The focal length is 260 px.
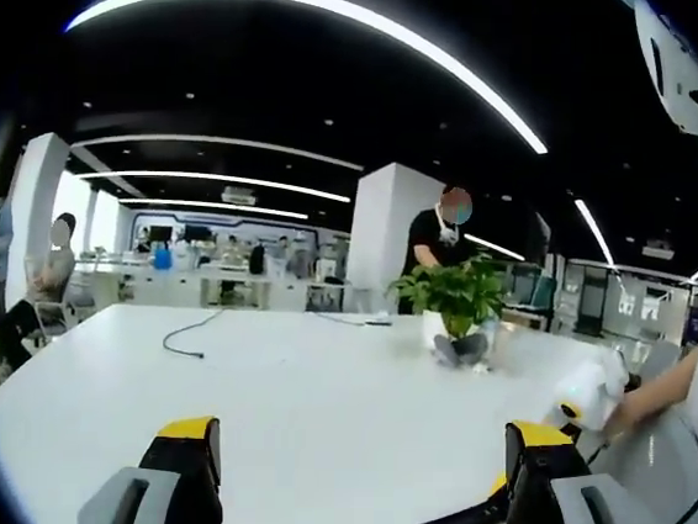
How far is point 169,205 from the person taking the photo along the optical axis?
4.160 metres

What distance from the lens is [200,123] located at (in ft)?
9.177

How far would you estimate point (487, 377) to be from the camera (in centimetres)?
54.7

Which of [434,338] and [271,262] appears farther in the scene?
[271,262]

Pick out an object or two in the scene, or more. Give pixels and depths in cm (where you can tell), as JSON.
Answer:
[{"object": "thin cable", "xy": [165, 340]}, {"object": "potted plant", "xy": [453, 298], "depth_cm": 71.9}]

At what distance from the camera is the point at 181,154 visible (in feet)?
11.326

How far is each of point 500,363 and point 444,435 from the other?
470 mm

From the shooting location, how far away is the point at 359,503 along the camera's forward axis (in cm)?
17.9

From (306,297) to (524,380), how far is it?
2.439 m

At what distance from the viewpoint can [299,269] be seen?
3.523 metres

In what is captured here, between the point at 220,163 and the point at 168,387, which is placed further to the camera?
the point at 220,163

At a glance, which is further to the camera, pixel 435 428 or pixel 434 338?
pixel 434 338

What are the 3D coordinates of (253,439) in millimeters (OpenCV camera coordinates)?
(-132, 227, 268)

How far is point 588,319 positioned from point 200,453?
643.5cm

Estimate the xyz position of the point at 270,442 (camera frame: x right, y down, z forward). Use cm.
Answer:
(-10.8, 23.0, 27.0)

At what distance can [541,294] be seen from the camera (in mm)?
1440

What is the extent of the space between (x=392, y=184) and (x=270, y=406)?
3027 mm

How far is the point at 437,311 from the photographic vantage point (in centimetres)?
74.9
